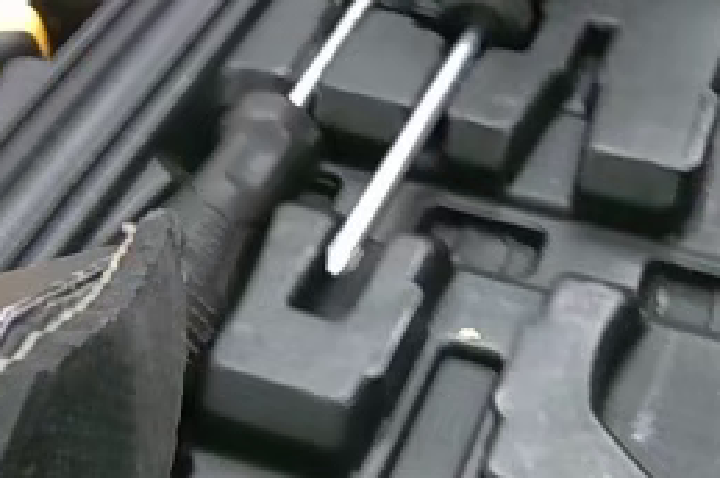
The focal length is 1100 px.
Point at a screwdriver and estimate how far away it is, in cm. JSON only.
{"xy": [265, 148], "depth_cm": 20.1}
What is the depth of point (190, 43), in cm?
21.6
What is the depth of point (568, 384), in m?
0.177
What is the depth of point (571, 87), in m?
0.227
